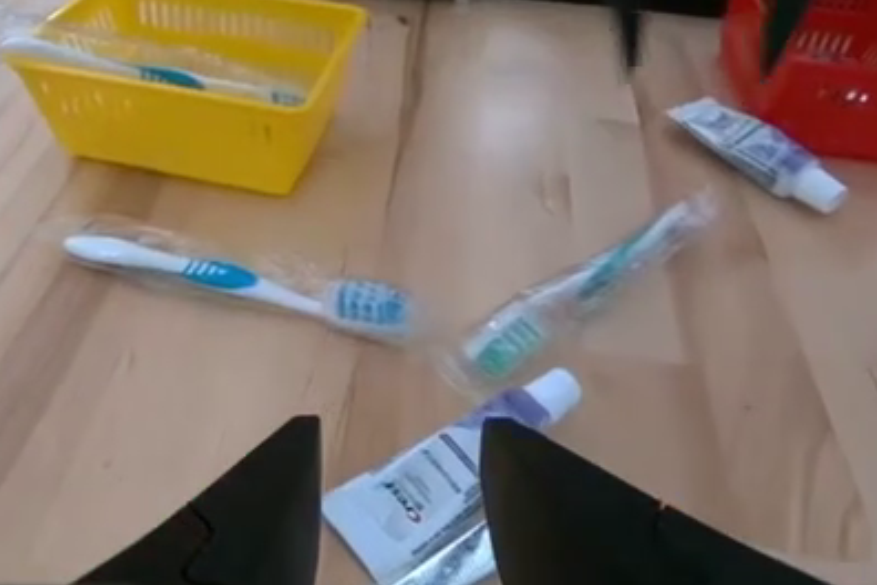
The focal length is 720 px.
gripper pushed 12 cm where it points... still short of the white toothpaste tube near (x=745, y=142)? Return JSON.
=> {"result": true}
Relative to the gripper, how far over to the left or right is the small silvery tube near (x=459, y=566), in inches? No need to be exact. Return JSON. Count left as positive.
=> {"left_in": -1}
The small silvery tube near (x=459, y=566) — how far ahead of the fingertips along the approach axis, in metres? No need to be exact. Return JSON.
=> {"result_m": 0.09}
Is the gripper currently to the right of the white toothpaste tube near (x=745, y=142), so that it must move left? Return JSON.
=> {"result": false}
